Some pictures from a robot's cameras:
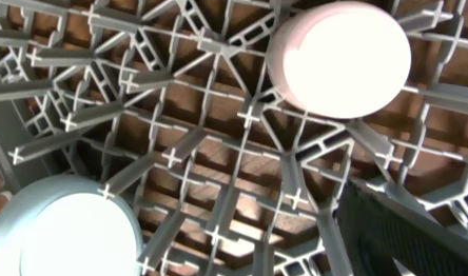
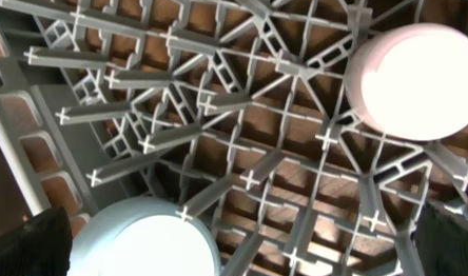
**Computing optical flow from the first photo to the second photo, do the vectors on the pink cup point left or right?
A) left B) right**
B) right

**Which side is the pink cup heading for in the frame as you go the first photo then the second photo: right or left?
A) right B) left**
A) right

